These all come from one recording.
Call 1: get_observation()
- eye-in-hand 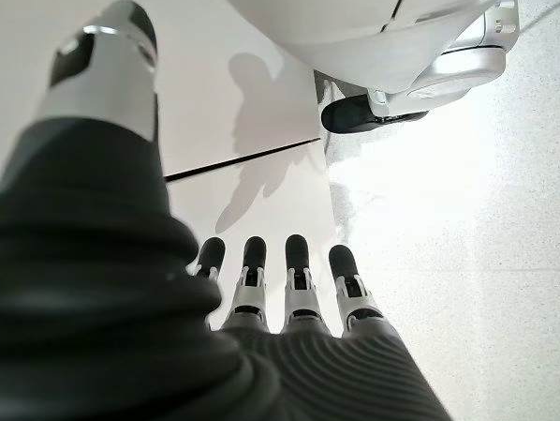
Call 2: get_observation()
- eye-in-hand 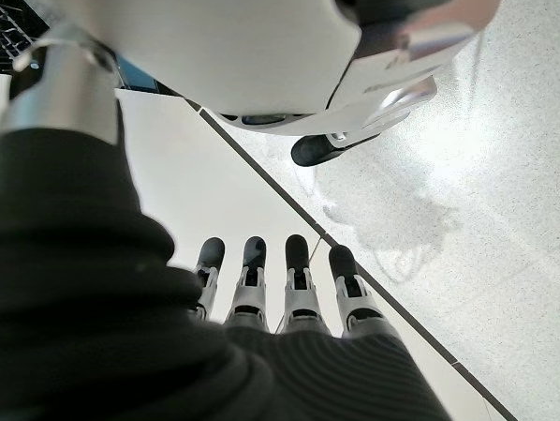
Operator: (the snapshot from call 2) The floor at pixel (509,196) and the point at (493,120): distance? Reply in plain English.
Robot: Close to 14.6 cm.
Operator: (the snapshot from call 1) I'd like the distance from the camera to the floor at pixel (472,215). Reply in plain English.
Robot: Somewhere near 60.6 cm.
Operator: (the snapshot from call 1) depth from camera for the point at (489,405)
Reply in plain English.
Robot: 68.6 cm.
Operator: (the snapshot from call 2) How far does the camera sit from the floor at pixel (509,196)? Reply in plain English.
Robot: That's 58.1 cm.
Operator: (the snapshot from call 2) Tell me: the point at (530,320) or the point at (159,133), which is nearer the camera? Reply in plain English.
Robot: The closer one is the point at (159,133).
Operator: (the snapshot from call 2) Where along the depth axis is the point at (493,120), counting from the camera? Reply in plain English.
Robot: It's about 55.6 cm away.
